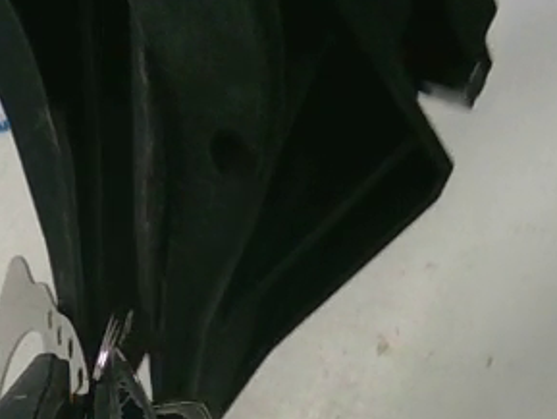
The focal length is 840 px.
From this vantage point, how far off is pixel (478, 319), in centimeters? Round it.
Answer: Roughly 38 cm from the viewpoint.
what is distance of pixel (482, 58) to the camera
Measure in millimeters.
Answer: Maybe 159 mm.
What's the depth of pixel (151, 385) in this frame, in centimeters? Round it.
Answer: It's roughly 15 cm from the lens.
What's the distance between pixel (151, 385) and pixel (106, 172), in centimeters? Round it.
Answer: Roughly 4 cm.
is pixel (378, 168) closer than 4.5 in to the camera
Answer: No.
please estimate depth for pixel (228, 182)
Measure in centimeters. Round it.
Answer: It's about 12 cm away.
